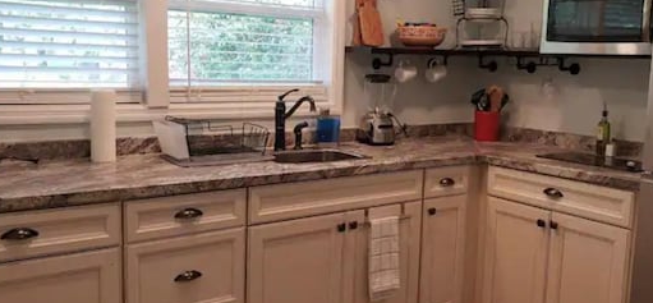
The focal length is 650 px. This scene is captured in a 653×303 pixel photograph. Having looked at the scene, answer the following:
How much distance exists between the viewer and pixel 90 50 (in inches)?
106

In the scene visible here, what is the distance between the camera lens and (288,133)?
10.4 feet

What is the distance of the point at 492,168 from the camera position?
3.05 m

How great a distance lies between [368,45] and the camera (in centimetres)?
326

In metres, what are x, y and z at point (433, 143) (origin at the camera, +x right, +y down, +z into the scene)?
(0.56, -0.04, 3.40)

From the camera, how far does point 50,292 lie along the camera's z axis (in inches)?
81.2

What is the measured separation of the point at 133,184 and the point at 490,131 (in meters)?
2.10

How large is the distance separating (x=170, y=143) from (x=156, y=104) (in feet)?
0.87

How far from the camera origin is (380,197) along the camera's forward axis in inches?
110

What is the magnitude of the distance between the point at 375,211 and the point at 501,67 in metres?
1.46

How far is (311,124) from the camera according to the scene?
325 centimetres

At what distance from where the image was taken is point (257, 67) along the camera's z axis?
10.4 feet

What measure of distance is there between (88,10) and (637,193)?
7.47 ft

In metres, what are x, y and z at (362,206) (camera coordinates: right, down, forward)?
(0.15, 0.23, 2.73)

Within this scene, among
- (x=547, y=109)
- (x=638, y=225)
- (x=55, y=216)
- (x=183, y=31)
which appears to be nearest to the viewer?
(x=55, y=216)

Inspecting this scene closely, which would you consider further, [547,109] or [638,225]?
[547,109]

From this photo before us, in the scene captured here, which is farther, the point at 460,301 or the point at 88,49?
the point at 460,301

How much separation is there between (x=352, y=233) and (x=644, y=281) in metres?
1.14

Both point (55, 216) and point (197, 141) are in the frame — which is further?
point (197, 141)

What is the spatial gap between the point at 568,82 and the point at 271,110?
1.55 m

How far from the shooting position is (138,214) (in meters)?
2.18

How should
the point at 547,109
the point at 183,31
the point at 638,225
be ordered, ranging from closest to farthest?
1. the point at 638,225
2. the point at 183,31
3. the point at 547,109

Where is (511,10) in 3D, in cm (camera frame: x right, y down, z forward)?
(103, -78, 361)
